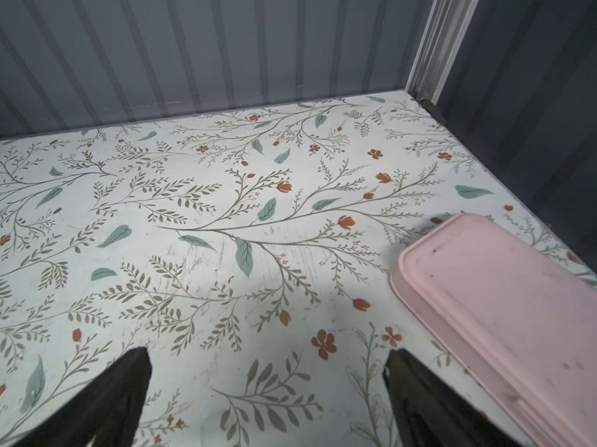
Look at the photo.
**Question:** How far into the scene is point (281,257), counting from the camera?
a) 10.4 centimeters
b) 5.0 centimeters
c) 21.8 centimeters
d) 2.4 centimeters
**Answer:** c

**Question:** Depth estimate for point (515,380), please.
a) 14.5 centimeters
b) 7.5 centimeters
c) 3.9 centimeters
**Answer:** a

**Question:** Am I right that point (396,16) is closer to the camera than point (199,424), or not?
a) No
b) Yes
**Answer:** a

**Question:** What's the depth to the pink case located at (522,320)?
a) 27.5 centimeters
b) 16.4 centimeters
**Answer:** b

